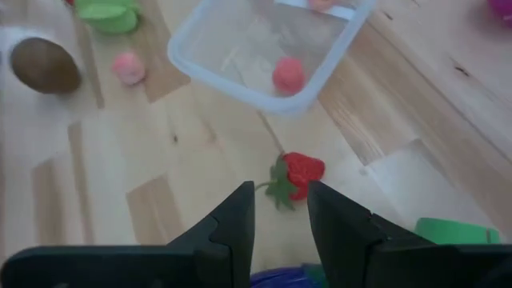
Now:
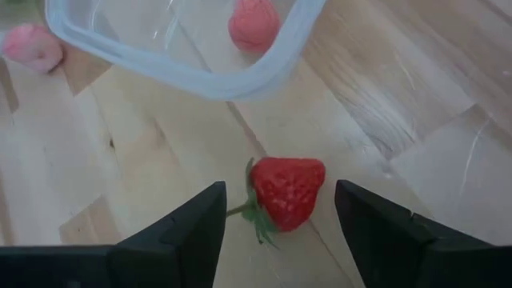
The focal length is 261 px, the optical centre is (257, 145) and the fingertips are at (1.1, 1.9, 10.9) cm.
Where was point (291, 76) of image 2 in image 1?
[308, 109]
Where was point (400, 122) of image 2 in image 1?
[373, 144]
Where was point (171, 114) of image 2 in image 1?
[223, 123]
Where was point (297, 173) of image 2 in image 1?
[308, 162]
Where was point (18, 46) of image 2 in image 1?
[123, 65]
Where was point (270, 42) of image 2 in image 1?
[298, 86]
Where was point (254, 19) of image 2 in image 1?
[289, 73]
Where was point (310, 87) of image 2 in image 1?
[319, 117]
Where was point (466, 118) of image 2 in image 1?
[412, 146]
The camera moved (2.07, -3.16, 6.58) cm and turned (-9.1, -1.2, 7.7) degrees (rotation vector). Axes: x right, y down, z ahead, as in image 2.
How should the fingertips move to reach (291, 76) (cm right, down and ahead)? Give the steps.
In image 1: (308, 109)
Lens distortion: small
Corrected for the turn = (308, 109) rotated by (9.1, 1.2, -7.7) degrees = (307, 58)
Disparity in y = 58 − 76 = -18 px
Pixels from centre = 58 − 145 = -87 px
Depth = (focal length × move down − pixels from centre × move ahead) / disparity = (261 × (-3.16) − (-87) × 6.58) / (-18) = (-824.76 − (-572.46)) / (-18) = -252.3 / (-18) = 14.0 cm
Right of the camera = (x − centre x) × depth / focal length = (291 − 257) × 14.0 / 261 = 1.8 cm
Down from the camera = (y − centre y) × depth / focal length = (76 − 145) × 14.0 / 261 = -3.7 cm
Offset = (right, down, depth) − fingertips = (1.8, -3.7, 14.0) − (1.1, 1.9, 10.9) = (0.7, -5.6, 3.1) cm
Would closing now pinch that exact spot? no
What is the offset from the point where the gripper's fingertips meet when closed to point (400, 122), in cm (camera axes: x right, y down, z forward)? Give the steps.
In image 1: (373, 144)
Lens distortion: small
Corrected for the turn = (373, 144) rotated by (9.1, 1.2, -7.7) degrees = (378, 86)
Disparity in y = 86 − 122 = -36 px
Pixels from centre = 86 − 145 = -59 px
Depth = (focal length × move down − pixels from centre × move ahead) / disparity = (261 × (-3.16) − (-59) × 6.58) / (-36) = (-824.76 − (-388.22)) / (-36) = -436.54 / (-36) = 12.1 cm
Right of the camera = (x − centre x) × depth / focal length = (400 − 257) × 12.1 / 261 = 6.6 cm
Down from the camera = (y − centre y) × depth / focal length = (122 − 145) × 12.1 / 261 = -1.1 cm
Offset = (right, down, depth) − fingertips = (6.6, -1.1, 12.1) − (1.1, 1.9, 10.9) = (5.5, -3.0, 1.2) cm
Would closing now pinch that exact spot? no
